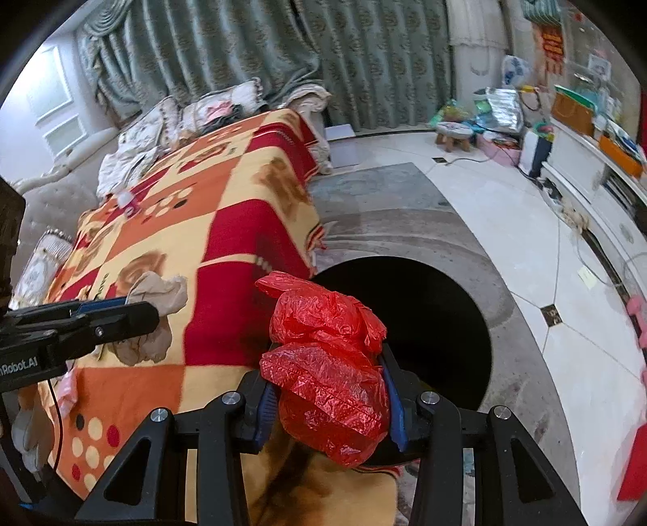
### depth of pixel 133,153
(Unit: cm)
About 124.1 centimetres

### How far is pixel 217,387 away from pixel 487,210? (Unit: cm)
About 121.0 centimetres

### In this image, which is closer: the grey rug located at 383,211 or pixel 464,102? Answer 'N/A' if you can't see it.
The grey rug located at 383,211

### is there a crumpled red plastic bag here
Yes

